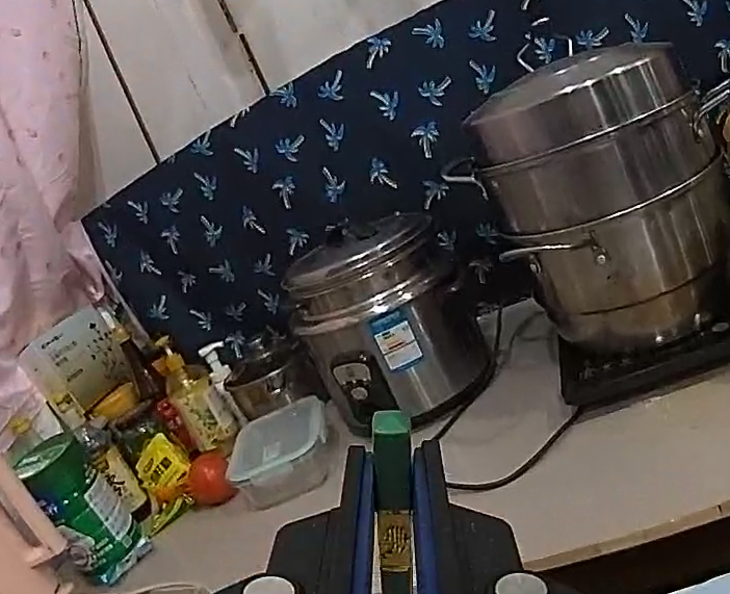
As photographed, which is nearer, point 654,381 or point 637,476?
point 637,476

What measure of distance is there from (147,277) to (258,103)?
0.439 metres

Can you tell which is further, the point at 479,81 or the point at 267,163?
the point at 267,163

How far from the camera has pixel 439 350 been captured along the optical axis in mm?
855

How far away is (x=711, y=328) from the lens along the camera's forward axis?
649mm

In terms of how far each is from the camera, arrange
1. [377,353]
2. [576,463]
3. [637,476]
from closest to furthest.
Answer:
[637,476] < [576,463] < [377,353]

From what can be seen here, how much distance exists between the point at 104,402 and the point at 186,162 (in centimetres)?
46.4

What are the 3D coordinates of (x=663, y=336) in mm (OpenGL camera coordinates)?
(333, -43, -666)

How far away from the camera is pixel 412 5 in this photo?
1.051 metres

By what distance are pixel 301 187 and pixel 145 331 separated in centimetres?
47.2

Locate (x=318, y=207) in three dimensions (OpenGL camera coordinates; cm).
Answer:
(-8.0, 15.4, -110.3)

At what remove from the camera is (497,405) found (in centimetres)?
83.7

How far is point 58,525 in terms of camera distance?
2.577ft

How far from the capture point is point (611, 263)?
25.19 inches

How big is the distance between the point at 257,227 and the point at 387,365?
44.4 cm

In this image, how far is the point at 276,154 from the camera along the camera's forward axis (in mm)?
1084

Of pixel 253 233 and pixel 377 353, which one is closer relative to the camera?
pixel 377 353

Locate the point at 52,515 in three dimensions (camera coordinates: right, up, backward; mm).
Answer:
(-435, -298, -781)

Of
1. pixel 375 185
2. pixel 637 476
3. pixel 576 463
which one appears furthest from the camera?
pixel 375 185

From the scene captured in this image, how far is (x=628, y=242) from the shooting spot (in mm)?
626

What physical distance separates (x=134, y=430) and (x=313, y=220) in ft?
1.559

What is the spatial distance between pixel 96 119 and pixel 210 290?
1.513 feet

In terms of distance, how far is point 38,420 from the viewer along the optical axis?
1.040 m
